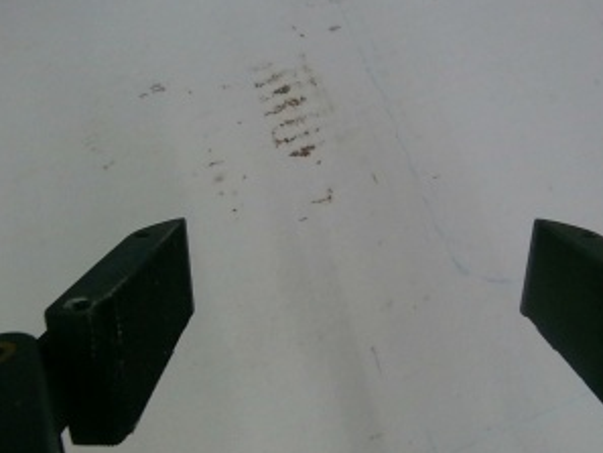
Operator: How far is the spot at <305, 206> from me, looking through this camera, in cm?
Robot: The spot at <305, 206> appears at a camera distance of 26.8 cm.
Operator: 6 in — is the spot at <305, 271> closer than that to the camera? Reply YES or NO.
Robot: NO
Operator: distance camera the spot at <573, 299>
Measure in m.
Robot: The spot at <573, 299> is at a depth of 0.083 m.
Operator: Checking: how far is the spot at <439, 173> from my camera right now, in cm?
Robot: From where the picture was taken, the spot at <439, 173> is about 27.6 cm away.
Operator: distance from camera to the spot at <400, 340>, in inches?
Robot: The spot at <400, 340> sits 9.8 in from the camera.
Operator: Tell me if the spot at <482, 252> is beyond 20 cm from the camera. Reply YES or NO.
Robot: YES
